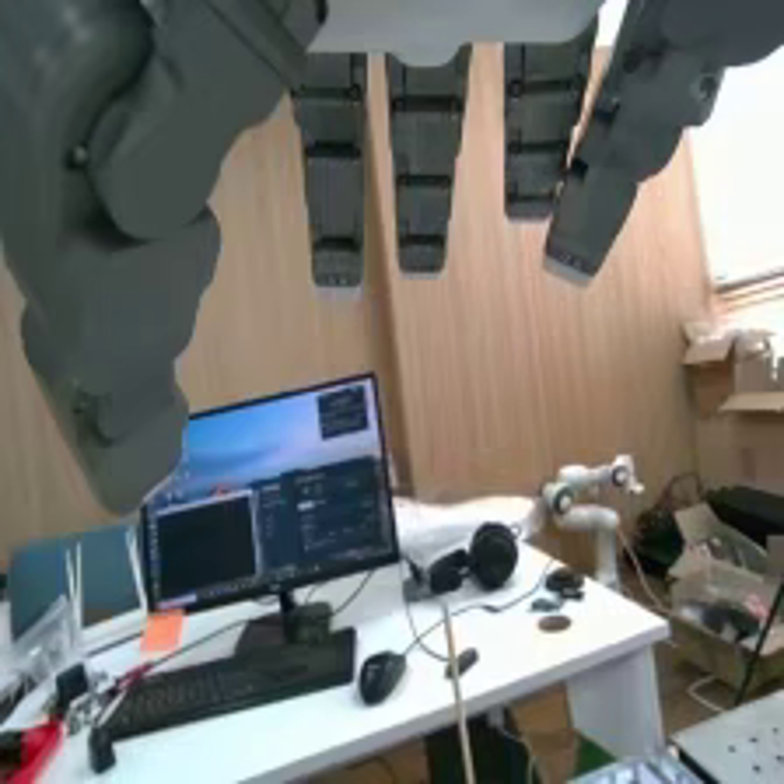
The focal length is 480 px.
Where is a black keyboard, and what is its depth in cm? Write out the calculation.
Location: (166, 701)
Opposite edges: (113, 714), (351, 654)
Apparent size = sqrt((351 - 113)**2 + (714 - 654)**2) = 245 px
Real size ~ 42.9 cm
Depth = focal length * real size / apparent size = 480 * 42.9 / 245 = 84.0 cm
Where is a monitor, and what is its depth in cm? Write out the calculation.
Location: (281, 495)
Opposite edges: (144, 519), (385, 473)
Apparent size = sqrt((385 - 144)**2 + (519 - 473)**2) = 245 px
Real size ~ 53.1 cm
Depth = focal length * real size / apparent size = 480 * 53.1 / 245 = 104.0 cm
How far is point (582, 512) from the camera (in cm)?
262.2
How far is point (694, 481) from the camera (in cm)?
309.7
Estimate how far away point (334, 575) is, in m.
1.039
